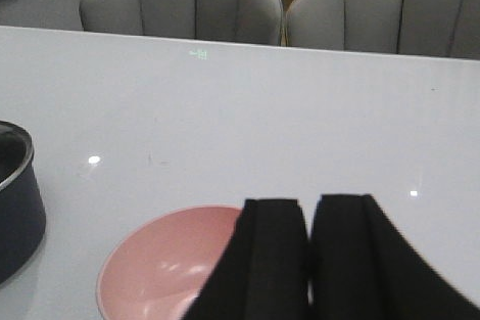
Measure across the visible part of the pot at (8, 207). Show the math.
Real span ≈ 14.5 cm
Edges: (9, 123), (9, 276)
Span in the image = 276 - 123 = 153 px
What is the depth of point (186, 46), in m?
0.93
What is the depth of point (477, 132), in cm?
64.0
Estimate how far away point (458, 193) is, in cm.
52.9
